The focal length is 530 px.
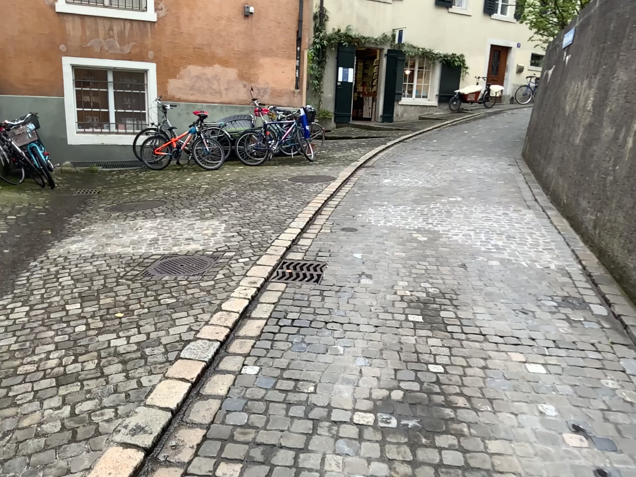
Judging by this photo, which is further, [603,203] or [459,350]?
[603,203]

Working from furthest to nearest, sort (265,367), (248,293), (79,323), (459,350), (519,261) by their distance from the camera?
(519,261)
(248,293)
(79,323)
(459,350)
(265,367)

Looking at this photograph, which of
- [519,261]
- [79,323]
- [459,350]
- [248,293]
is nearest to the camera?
[459,350]

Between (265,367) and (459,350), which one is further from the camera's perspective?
(459,350)

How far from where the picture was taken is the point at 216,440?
7.01 feet

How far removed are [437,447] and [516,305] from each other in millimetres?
1691

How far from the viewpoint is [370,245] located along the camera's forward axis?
4.68 meters

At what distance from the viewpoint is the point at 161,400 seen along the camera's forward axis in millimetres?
2320

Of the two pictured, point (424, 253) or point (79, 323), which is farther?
point (424, 253)

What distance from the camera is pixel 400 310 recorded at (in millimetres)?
3410

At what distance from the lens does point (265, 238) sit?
15.6 feet

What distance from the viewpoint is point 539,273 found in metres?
4.15

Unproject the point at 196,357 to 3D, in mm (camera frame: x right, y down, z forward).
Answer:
(-590, 602, 2668)

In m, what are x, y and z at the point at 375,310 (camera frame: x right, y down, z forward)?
(0.40, 0.46, 3.40)

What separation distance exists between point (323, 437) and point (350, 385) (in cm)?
42

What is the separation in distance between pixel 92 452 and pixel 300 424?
82cm

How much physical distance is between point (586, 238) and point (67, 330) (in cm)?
439

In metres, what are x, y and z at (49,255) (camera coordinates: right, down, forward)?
(-2.26, 0.15, 4.52)

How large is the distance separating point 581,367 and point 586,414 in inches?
17.6

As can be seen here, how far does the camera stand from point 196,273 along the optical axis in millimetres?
3904

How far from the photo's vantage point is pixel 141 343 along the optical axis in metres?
2.84

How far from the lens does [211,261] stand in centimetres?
418

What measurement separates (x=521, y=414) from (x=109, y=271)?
306 cm
